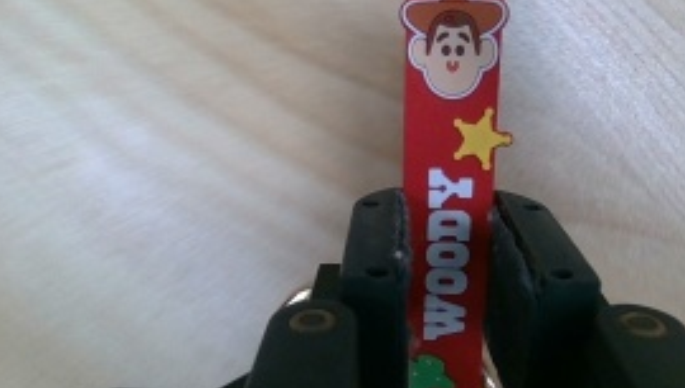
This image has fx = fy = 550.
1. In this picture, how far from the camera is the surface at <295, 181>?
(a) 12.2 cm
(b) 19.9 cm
a
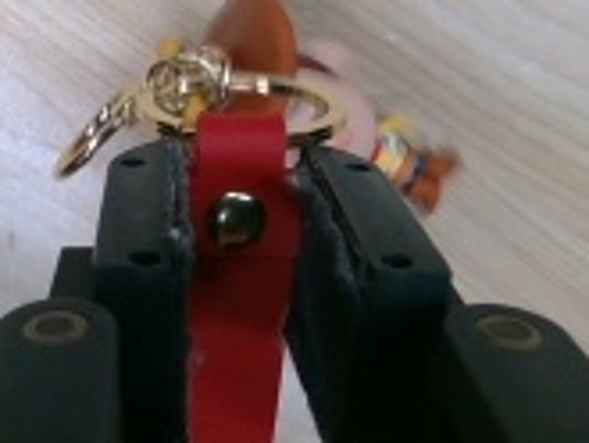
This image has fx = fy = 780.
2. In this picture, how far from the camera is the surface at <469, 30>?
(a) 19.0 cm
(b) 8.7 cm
a
